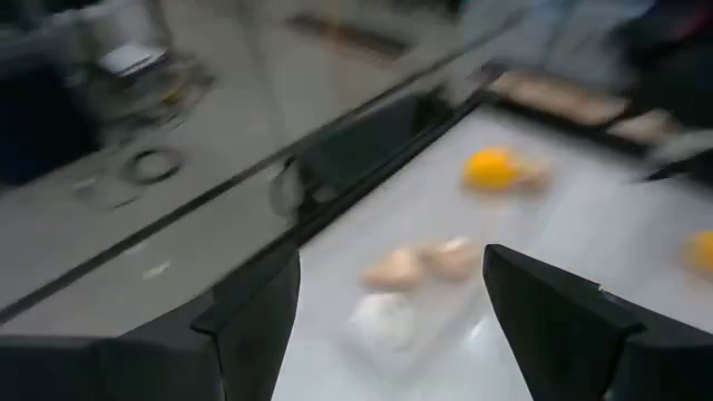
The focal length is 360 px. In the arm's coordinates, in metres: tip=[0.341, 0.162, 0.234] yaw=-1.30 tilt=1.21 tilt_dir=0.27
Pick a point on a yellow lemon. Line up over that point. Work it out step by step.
Yellow lemon: pixel (491, 167)
Where the gripper would land: below the image
Error right in the image ~ 0.165 m
Error up in the image ~ 0.322 m
Image right, in the arm's axes = (cos(yaw), sin(yaw)) = (cos(-1.30), sin(-1.30)) = (0.267, -0.964)
Image up, in the arm's axes = (-sin(yaw), cos(yaw)) = (0.964, 0.267)
Move = error right * image right + error up * image up = 0.165 * (0.267, -0.964) + 0.322 * (0.964, 0.267) = (0.354, -0.073) m
New position = tip + move = (0.341, 0.162) + (0.354, -0.073) = (0.695, 0.089) m
Length of the move = sqrt(0.354**2 + (-0.073)**2) = 0.361 m
Lined up before moving (within 0.02 m)? 0.361 >= 0.02, so no
